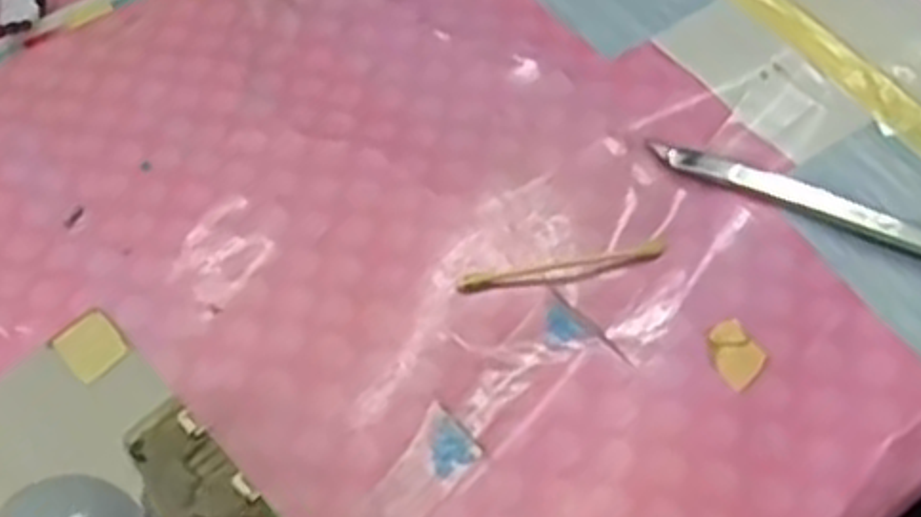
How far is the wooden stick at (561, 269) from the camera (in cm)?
43.2
